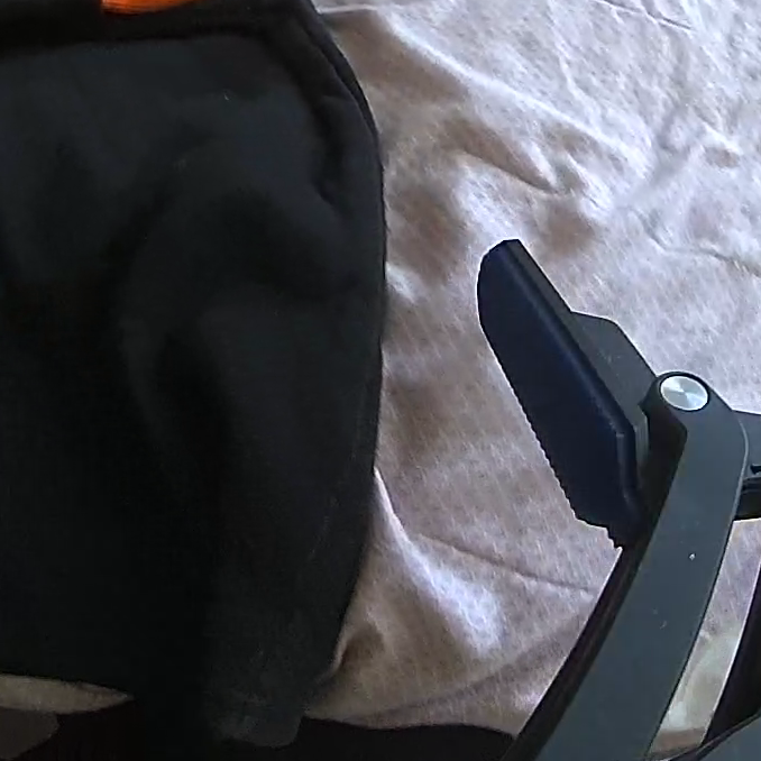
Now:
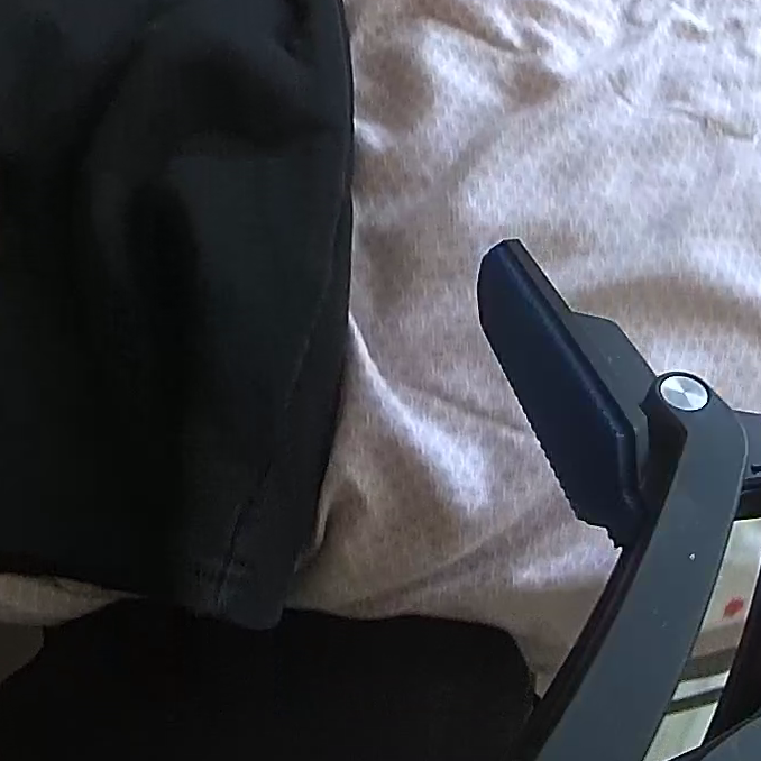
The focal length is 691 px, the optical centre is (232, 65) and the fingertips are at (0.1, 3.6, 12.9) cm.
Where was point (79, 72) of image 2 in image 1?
[104, 204]
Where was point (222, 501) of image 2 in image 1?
[248, 645]
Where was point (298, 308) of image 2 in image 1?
[326, 467]
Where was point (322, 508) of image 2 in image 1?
[341, 641]
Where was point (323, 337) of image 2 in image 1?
[350, 495]
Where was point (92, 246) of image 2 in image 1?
[121, 397]
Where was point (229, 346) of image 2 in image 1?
[259, 506]
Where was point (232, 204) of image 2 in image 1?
[263, 366]
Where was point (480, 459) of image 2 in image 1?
[493, 604]
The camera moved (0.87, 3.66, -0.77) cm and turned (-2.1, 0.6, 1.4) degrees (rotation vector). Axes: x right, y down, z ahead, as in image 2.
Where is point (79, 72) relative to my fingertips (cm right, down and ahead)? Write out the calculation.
Match in image 1: (104, 204)
Lens distortion: small
Corrected for the turn = (104, 204) rotated by (2.1, -0.6, -1.4) degrees = (101, 181)
Parallax in y = 181 - 72 = 109 px
Pixels from centre = 181 - 65 = 116 px
Depth = (focal length · move down - pixels from centre · move ahead) / parallax = (691 · 3.66 - 116 · (-0.77)) / 109 = (2529.06 - (-89.32)) / 109 = 2618.38 / 109 = 24.0 cm
Right of the camera = (x - centre x) · depth / focal length = (79 - 232) · 24.0 / 691 = -5.3 cm
Down from the camera = (y - centre y) · depth / focal length = (72 - 65) · 24.0 / 691 = 0.2 cm
Offset = (right, down, depth) - fingertips = (-5.3, 0.2, 24.0) - (0.1, 3.6, 12.9) = (-5.4, -3.4, 11.1) cm
Between the fingers? no
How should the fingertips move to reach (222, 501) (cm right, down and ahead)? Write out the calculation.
Match in image 1: (248, 645)
Lens distortion: too large to triangulate
Depth ≈ 14.3 cm
Right of the camera ≈ -0.2 cm
Down from the camera ≈ 10.5 cm
Offset = (right, down, depth) - fingertips = (-0.2, 10.5, 14.3) - (0.1, 3.6, 12.9) = (-0.3, 6.9, 1.4) cm
Between the fingers? no
